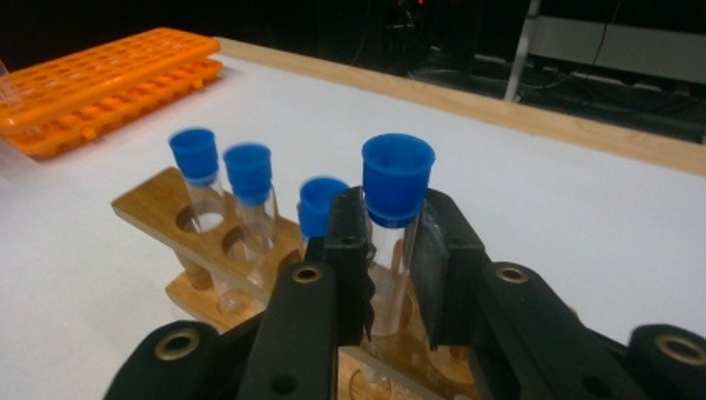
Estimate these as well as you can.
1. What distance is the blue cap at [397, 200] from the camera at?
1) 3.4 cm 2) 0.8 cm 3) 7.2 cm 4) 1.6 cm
3
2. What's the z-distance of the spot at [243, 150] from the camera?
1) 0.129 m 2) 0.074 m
1
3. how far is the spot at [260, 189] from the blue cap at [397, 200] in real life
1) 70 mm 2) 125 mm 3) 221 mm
1
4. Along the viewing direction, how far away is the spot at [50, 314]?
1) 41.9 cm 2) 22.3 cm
2
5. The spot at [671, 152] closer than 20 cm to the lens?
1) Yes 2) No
2
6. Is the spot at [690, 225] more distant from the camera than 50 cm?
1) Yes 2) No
2
